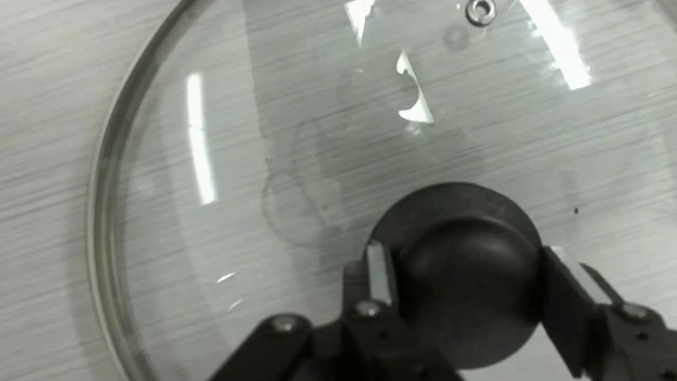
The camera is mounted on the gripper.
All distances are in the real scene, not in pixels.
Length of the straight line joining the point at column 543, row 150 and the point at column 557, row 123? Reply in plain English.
Around 1.1 centimeters, point to point.
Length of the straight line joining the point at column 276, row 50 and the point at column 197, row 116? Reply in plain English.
Around 3.9 centimeters, point to point.
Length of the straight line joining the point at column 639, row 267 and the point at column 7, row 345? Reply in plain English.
Around 26.0 centimeters, point to point.
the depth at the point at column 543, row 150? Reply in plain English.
Maybe 20.4 centimeters.
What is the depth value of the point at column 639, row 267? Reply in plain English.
20.8 centimeters from the camera.
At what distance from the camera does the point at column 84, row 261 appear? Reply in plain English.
22.5 centimeters, roughly.
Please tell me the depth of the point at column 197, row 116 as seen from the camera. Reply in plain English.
21.0 centimeters from the camera.
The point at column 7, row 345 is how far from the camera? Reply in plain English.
The point at column 7, row 345 sits about 23.1 centimeters away.
